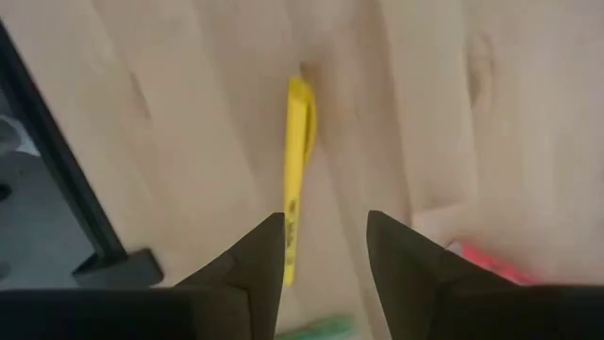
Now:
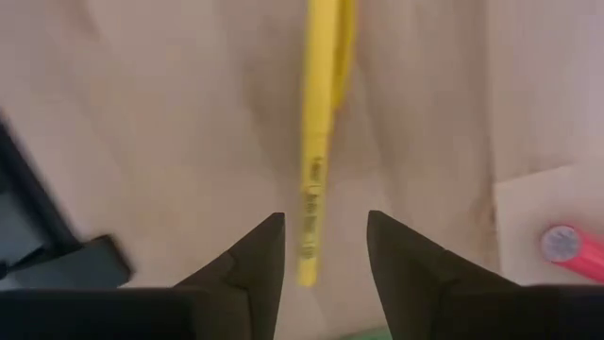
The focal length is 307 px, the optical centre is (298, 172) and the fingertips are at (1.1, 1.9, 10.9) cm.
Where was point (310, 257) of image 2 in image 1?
[290, 263]
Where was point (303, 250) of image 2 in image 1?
[287, 258]
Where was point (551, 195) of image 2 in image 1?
[451, 221]
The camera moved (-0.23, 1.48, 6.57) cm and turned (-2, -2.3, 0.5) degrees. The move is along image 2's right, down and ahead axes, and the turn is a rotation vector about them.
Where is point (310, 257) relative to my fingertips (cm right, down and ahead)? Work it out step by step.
Match in image 1: (290, 263)
Lens distortion: small
Corrected for the turn = (290, 263) rotated by (2, 2.3, -0.5) degrees = (303, 251)
Parallax in x = 303 − 310 = -7 px, too small to triangulate
Estimated depth ≈ 14.1 cm
Right of the camera = (x − centre x) × depth ÷ focal length = (310 − 298) × 14.1 ÷ 307 = 0.6 cm
Down from the camera = (y − centre y) × depth ÷ focal length = (257 − 172) × 14.1 ÷ 307 = 3.9 cm
Offset = (right, down, depth) − fingertips = (0.6, 3.9, 14.1) − (1.1, 1.9, 10.9) = (-0.5, 2.0, 3.2) cm
If I closed now, would that point be between the fingertips? no
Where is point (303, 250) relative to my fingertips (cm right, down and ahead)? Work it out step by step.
Match in image 1: (287, 258)
Lens distortion: small
Corrected for the turn = (287, 258) rotated by (2, 2.3, -0.5) degrees = (300, 247)
Parallax in x = 300 − 303 = -3 px, too small to triangulate
Estimated depth ≈ 14.0 cm
Right of the camera = (x − centre x) × depth ÷ focal length = (303 − 298) × 14.0 ÷ 307 = 0.2 cm
Down from the camera = (y − centre y) × depth ÷ focal length = (250 − 172) × 14.0 ÷ 307 = 3.6 cm
Offset = (right, down, depth) − fingertips = (0.2, 3.6, 14.0) − (1.1, 1.9, 10.9) = (-0.9, 1.7, 3.1) cm
If I closed now, would that point be between the fingertips? no
